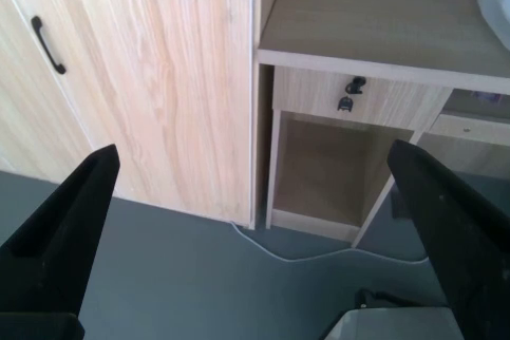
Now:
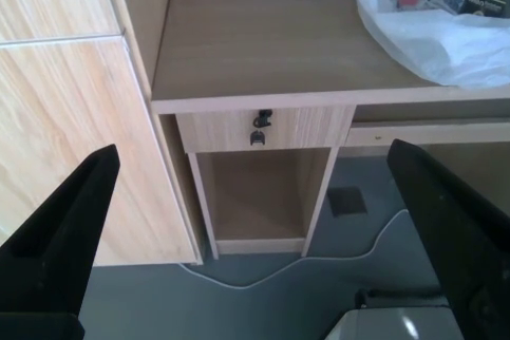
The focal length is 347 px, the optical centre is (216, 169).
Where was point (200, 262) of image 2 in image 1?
[252, 227]
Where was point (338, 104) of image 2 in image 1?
[434, 83]
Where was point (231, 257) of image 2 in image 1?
[282, 230]
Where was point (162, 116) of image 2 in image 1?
[262, 66]
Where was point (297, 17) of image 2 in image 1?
[410, 0]
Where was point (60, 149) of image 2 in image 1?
[166, 81]
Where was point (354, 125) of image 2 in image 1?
[445, 111]
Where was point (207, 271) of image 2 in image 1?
[256, 237]
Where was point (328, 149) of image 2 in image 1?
[411, 133]
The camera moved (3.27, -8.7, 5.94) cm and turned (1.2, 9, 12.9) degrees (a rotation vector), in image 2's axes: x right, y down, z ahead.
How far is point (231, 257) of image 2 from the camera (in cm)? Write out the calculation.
Same point in image 1: (282, 230)
Lens distortion: small
Corrected for the turn = (282, 230) rotated by (-1.2, -9, -12.9) degrees = (240, 226)
Disparity in y = 226 - 257 = -31 px
Pixels from centre = 226 - 169 = 57 px
Depth = (focal length * move down - pixels from centre * move ahead) / disparity = (347 * (-8.7) - 57 * 5.94) / (-31) = (-3018.9 - 338.58) / (-31) = -3357.48 / (-31) = 108.3 cm
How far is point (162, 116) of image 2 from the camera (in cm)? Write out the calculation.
Same point in image 1: (262, 66)
Lens distortion: small
Corrected for the turn = (262, 66) rotated by (-1.2, -9, -12.9) degrees = (184, 73)
Disparity in y = 73 - 116 = -43 px
Pixels from centre = 73 - 169 = -96 px
Depth = (focal length * move down - pixels from centre * move ahead) / disparity = (347 * (-8.7) - (-96) * 5.94) / (-43) = (-3018.9 - (-570.24)) / (-43) = -2448.66 / (-43) = 56.9 cm
